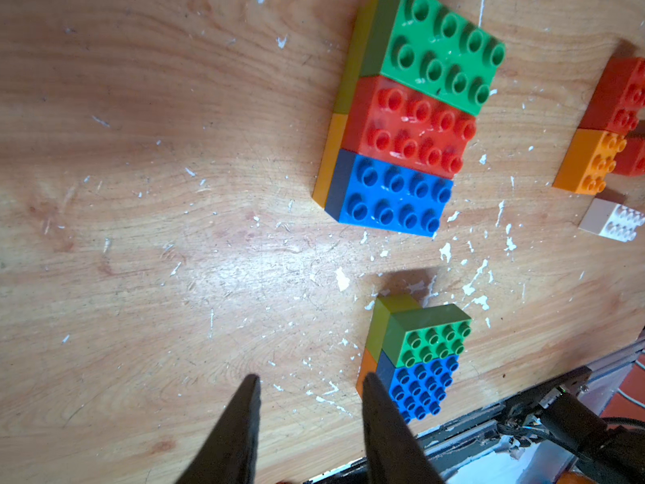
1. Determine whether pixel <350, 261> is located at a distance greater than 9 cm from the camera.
yes
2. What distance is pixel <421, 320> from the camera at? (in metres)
Approximately 0.205 m.
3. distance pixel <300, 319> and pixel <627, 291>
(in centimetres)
The distance is about 51.9 cm.
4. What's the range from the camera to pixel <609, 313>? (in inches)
About 17.0 in from the camera.
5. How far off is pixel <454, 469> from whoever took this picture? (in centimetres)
Estimated at 43.5 cm.
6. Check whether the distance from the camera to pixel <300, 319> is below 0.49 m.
yes
